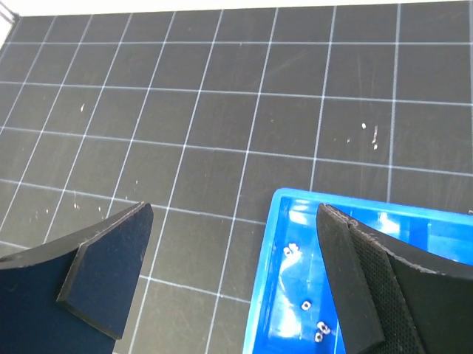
Along the approach direction, how far is the tray at pixel 291,299 past the fingertips? Reply in plain English.
Answer:
3.6 cm in the pointing direction.
My fingers vs the tray at pixel 291,299: how far apart, left to right? Reply in plain English.
Answer:
7.2 cm to the right, more or less.
